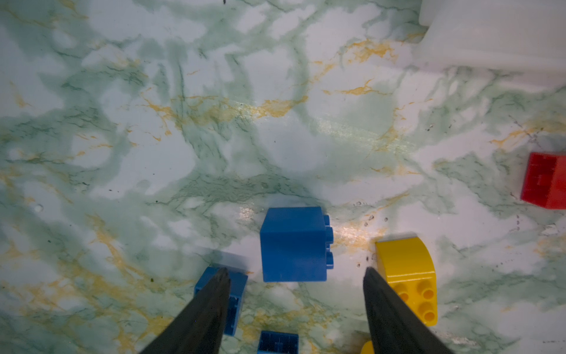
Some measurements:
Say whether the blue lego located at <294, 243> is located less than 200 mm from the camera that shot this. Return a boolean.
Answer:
true
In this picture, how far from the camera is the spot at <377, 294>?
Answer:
77 mm
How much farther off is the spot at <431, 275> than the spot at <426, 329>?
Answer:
70 mm
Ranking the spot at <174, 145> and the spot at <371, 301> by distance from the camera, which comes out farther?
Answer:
the spot at <174, 145>
